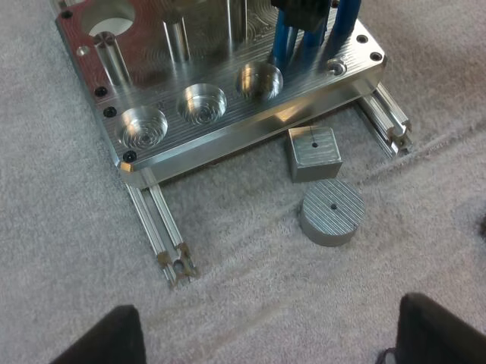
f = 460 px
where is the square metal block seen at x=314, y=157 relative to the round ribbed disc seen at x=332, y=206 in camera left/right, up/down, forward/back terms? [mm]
12 mm left, 41 mm up and 19 mm forward.
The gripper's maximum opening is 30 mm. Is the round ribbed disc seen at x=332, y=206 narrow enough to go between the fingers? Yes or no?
No.
